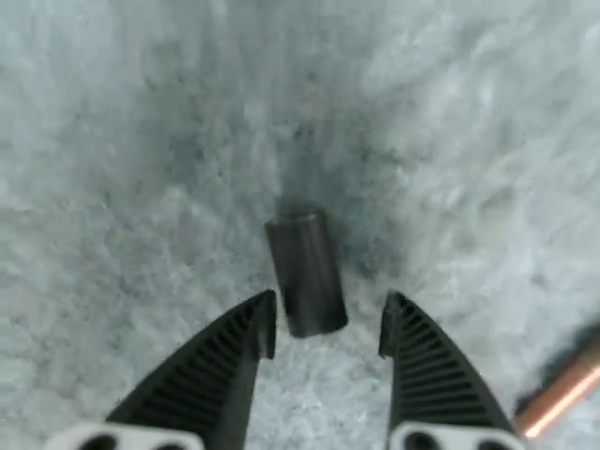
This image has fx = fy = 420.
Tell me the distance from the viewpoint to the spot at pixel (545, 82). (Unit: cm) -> roughly 13.9cm
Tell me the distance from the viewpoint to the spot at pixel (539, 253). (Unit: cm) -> roughly 13.9cm
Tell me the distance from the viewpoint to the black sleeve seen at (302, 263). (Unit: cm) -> roughly 12.3cm
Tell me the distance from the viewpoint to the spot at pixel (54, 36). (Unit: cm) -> roughly 13.1cm
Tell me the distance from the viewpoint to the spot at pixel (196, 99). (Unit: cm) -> roughly 13.3cm
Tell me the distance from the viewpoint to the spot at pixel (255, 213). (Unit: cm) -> roughly 13.4cm
